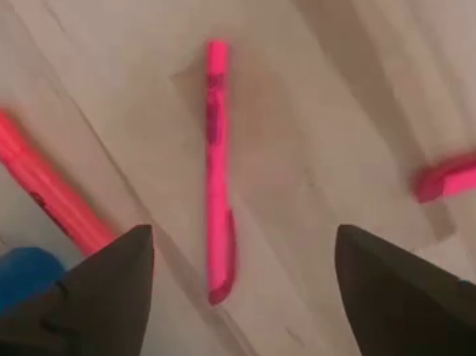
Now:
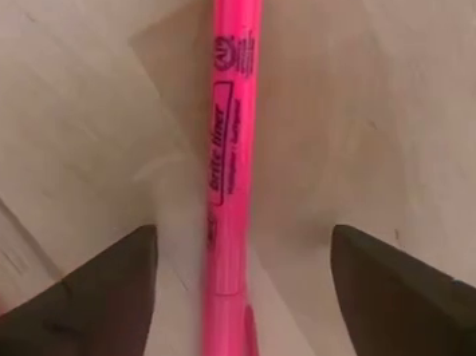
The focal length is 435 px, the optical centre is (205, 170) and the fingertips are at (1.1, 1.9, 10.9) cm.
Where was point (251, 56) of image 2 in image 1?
[223, 82]
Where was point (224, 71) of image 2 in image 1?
[211, 89]
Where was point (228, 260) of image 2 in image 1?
[218, 176]
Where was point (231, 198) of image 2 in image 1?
[218, 148]
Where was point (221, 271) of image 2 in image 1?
[215, 182]
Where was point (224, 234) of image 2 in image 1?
[215, 164]
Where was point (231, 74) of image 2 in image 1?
[214, 90]
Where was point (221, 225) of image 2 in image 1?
[214, 160]
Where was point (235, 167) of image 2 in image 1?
[218, 133]
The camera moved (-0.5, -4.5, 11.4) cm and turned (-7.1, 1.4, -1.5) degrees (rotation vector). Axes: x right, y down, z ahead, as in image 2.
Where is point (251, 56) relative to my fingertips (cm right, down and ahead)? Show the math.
In image 1: (223, 82)
Lens distortion: small, but the point shifts too little to triangulate reliably
Estimated depth ≈ 9.0 cm
Right of the camera = (x - centre x) * depth / focal length = (251 - 205) * 9.0 / 435 = 1.0 cm
Down from the camera = (y - centre y) * depth / focal length = (56 - 170) * 9.0 / 435 = -2.4 cm
From the fingertips = (right, down, depth) - fingertips = (1.0, -2.4, 9.0) - (1.1, 1.9, 10.9) = (-0.1, -4.3, -1.9) cm
Between the fingers? no
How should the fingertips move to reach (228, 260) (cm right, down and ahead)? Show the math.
In image 1: (218, 176)
Lens distortion: small
Without the rotation = (218, 176) rotated by (7.1, -1.4, 1.5) degrees = (208, 122)
Disparity in y = 122 - 260 = -138 px
Pixels from centre = 122 - 170 = -48 px
Depth = (focal length * move down - pixels from centre * move ahead) / disparity = (435 * (-4.5) - (-48) * 11.4) / (-138) = (-1957.5 - (-547.2)) / (-138) = -1410.3 / (-138) = 10.2 cm
Right of the camera = (x - centre x) * depth / focal length = (228 - 205) * 10.2 / 435 = 0.5 cm
Down from the camera = (y - centre y) * depth / focal length = (260 - 170) * 10.2 / 435 = 2.1 cm
From the fingertips = (right, down, depth) - fingertips = (0.5, 2.1, 10.2) - (1.1, 1.9, 10.9) = (-0.6, 0.2, -0.7) cm
Between the fingers? yes
